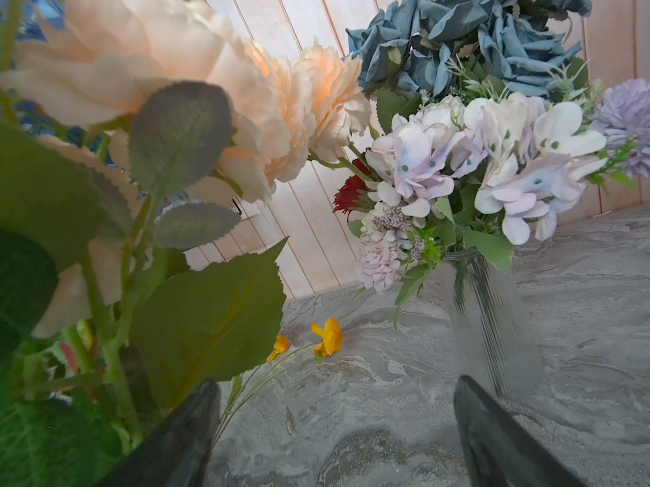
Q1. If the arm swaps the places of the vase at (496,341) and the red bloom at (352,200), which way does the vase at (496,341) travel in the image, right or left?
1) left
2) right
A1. 1

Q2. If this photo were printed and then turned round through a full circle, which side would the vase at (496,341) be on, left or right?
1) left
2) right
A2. 2

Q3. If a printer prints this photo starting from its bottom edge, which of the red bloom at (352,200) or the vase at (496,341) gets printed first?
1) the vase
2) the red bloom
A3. 1

